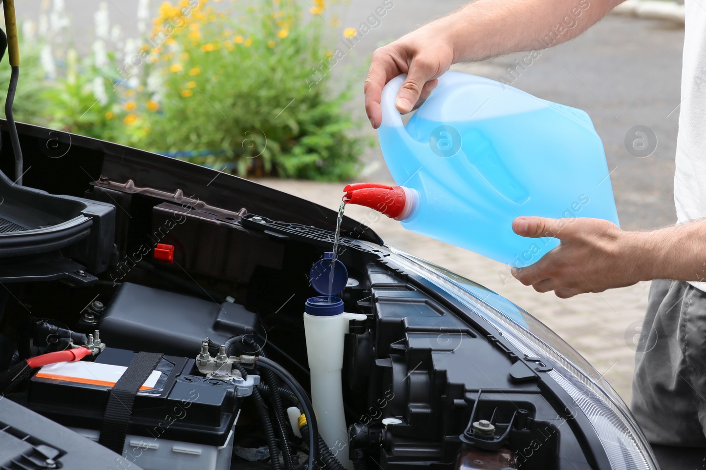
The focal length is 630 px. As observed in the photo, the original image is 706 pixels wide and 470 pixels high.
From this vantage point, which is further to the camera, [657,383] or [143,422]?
[657,383]

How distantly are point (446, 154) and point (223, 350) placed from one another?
73 centimetres

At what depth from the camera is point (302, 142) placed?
6.09 metres

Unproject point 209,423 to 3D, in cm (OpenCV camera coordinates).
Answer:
(-29, 38, 127)

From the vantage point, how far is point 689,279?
130 cm

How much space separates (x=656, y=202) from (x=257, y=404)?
5577 millimetres

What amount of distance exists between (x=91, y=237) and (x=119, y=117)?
5205 millimetres

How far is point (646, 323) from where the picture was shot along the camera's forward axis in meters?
1.82

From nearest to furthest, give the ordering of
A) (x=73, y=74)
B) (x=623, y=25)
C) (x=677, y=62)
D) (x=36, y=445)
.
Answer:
(x=36, y=445) < (x=73, y=74) < (x=677, y=62) < (x=623, y=25)

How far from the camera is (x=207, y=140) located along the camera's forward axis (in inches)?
229

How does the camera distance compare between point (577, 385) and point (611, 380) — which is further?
point (611, 380)

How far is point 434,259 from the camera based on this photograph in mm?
4762

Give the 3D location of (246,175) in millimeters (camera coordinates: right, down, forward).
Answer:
(-1018, -567, 6031)

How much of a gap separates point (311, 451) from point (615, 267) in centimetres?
76

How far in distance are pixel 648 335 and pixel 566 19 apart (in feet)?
3.01

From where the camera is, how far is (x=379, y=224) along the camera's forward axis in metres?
5.55

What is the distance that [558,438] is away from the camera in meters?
1.18

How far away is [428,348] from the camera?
4.43 ft

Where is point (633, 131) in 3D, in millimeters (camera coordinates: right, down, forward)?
(3408, -1262, 7736)

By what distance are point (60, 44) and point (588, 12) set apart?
764 centimetres

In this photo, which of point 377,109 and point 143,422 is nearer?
point 143,422

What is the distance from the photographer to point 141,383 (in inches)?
51.0

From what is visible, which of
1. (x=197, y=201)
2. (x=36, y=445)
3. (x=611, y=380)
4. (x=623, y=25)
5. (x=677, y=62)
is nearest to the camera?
(x=36, y=445)
